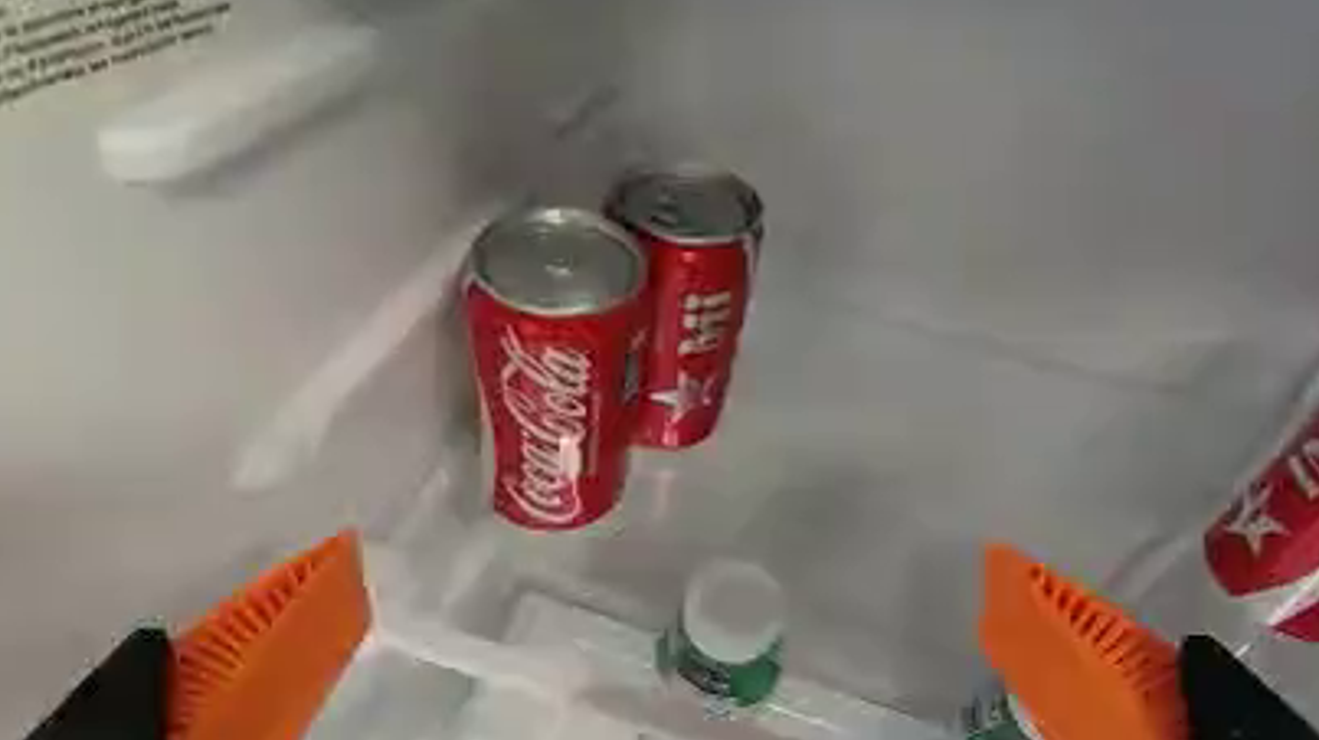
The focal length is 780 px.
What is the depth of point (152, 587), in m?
0.177
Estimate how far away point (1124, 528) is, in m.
0.472
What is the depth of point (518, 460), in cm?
26.1
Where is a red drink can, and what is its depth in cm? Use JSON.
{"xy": [554, 279], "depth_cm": 23.3}
